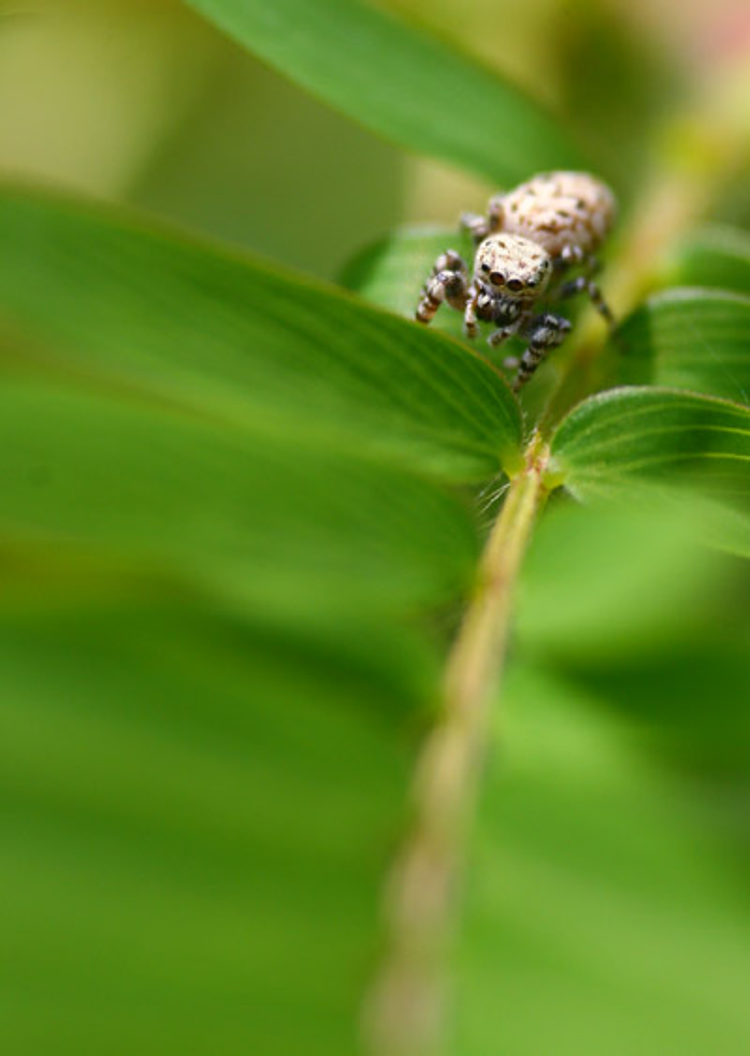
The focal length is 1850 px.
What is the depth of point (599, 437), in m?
0.06
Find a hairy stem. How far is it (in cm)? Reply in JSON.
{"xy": [450, 794], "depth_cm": 4.4}
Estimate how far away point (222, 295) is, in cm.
5.2
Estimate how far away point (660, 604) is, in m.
0.05
